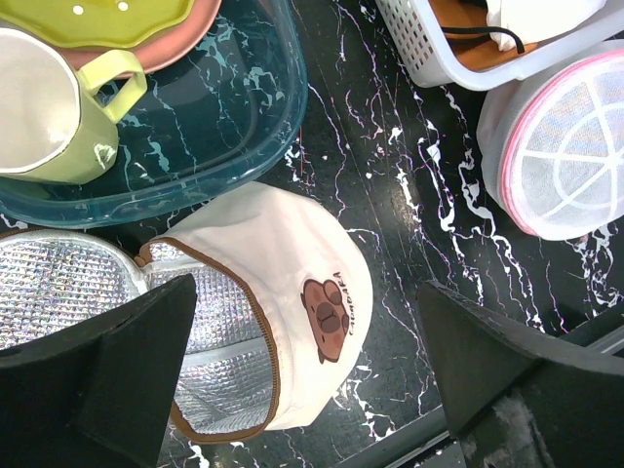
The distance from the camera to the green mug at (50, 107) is 0.238 meters.
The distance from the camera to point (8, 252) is 0.256 meters.
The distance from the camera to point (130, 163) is 0.337 meters.
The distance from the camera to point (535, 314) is 0.434 meters.
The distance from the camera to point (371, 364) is 0.387 meters.
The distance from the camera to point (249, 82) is 0.363 meters.
